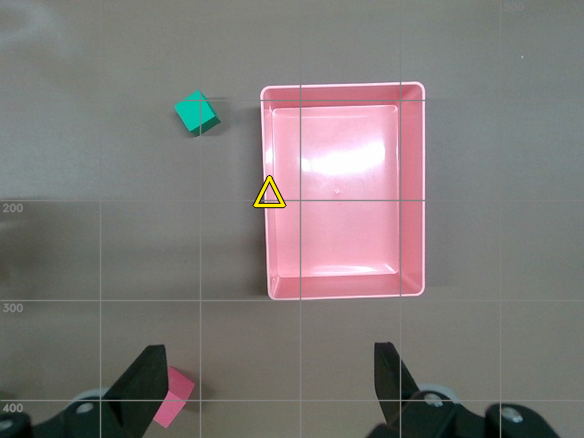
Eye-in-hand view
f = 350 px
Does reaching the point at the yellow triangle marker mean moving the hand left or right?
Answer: left
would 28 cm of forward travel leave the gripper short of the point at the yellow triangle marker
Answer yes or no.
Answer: Yes.
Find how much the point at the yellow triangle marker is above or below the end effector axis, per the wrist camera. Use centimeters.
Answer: Target offset 5.7 cm up.
